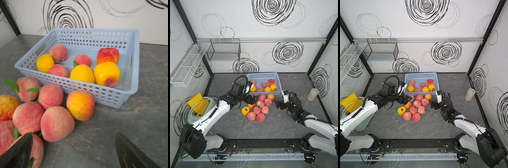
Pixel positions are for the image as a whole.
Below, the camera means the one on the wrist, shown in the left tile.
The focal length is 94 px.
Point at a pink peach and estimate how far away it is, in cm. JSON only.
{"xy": [57, 123], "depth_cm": 18.2}
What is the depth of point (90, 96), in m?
0.211
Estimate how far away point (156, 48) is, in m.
0.362
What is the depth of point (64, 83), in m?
0.258
